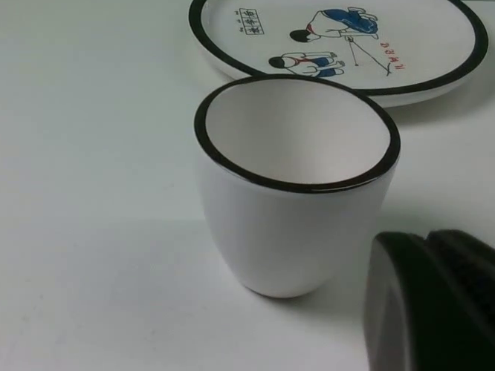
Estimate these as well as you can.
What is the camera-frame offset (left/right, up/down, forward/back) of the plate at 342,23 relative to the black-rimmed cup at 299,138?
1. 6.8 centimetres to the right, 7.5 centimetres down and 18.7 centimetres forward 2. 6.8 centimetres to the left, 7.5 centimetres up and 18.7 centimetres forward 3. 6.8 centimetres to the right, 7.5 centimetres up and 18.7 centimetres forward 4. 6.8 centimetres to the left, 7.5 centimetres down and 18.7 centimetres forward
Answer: 3
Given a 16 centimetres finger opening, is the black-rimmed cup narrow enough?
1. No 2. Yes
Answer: 2
